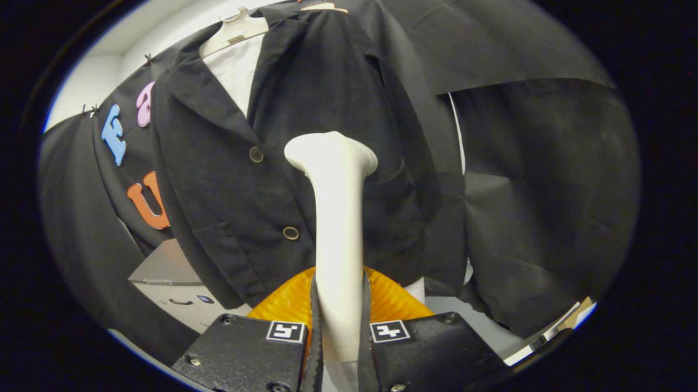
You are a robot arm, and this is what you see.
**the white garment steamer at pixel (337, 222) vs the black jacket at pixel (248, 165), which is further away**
The black jacket

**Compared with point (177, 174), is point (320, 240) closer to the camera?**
Yes

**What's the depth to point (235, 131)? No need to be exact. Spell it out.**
Two hundred twenty-five millimetres

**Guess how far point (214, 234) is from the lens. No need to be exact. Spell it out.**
Two hundred sixty-five millimetres

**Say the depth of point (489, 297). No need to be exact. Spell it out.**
Seven hundred eighty-five millimetres

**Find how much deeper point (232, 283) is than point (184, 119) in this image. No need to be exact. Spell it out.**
Seventy-four millimetres

